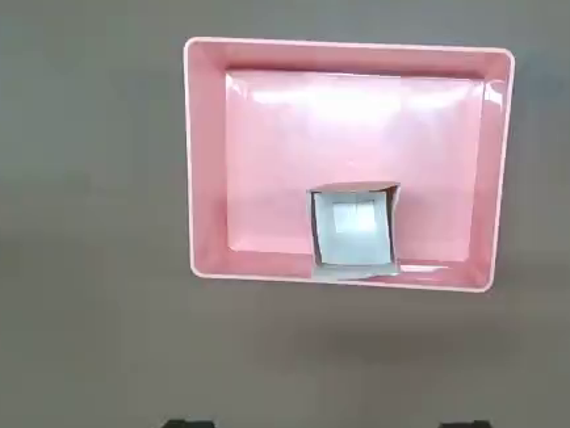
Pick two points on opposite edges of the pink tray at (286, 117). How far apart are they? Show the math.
True size: about 32.4 cm
Edge pixels: (188, 158), (502, 170)
Size in pixels = sqrt((502 - 188)^2 + (170 - 158)^2) = 314 px
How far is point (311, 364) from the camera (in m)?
0.671
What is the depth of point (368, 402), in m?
0.680
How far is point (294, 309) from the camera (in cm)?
65.4
